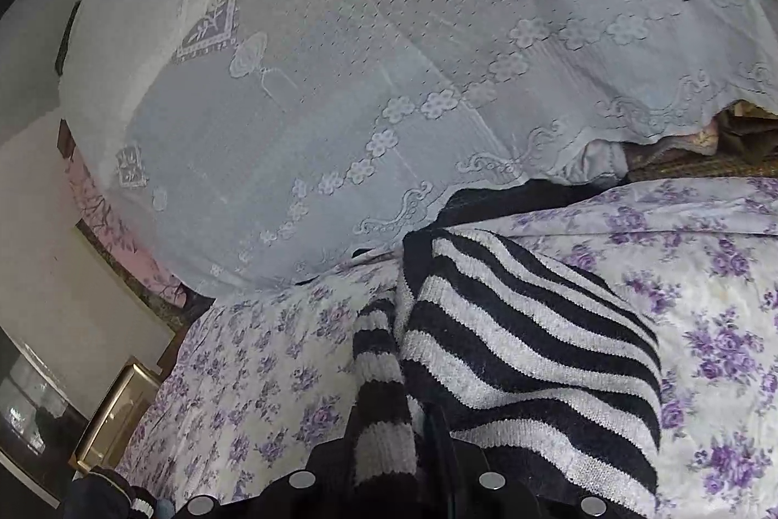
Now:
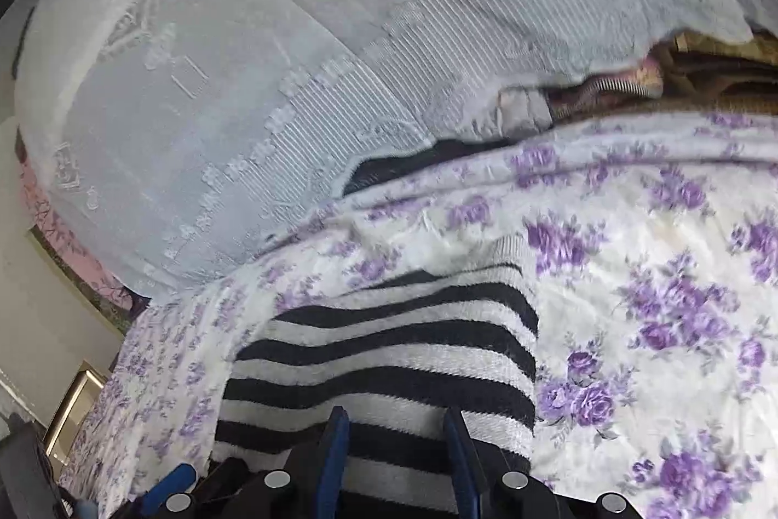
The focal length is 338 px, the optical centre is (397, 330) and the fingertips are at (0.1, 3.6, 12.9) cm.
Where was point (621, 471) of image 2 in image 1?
[688, 457]
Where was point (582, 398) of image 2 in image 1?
[664, 411]
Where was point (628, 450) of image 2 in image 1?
[692, 444]
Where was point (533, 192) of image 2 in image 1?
[626, 248]
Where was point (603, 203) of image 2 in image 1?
[678, 266]
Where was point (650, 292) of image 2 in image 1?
[706, 337]
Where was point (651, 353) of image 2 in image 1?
[706, 381]
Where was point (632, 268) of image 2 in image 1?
[696, 318]
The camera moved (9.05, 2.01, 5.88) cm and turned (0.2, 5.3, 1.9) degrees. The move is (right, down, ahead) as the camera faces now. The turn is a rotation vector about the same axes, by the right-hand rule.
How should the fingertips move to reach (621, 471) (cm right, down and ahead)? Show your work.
In image 1: (688, 457)
Lens distortion: too large to triangulate
Depth by eye ≈ 11.1 cm
Right of the camera ≈ 9.5 cm
Down from the camera ≈ 5.9 cm
From the fingertips = (right, down, depth) - fingertips = (9.5, 5.9, 11.1) - (0.1, 3.6, 12.9) = (9.4, 2.3, -1.8) cm
If I closed now, would that point be between the fingertips? no
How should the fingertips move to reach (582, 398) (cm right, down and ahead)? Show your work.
In image 1: (664, 411)
Lens distortion: too large to triangulate
Depth by eye ≈ 14.2 cm
Right of the camera ≈ 8.8 cm
Down from the camera ≈ 3.2 cm
From the fingertips = (right, down, depth) - fingertips = (8.8, 3.2, 14.2) - (0.1, 3.6, 12.9) = (8.7, -0.4, 1.3) cm
If I closed now, would that point be between the fingertips? no
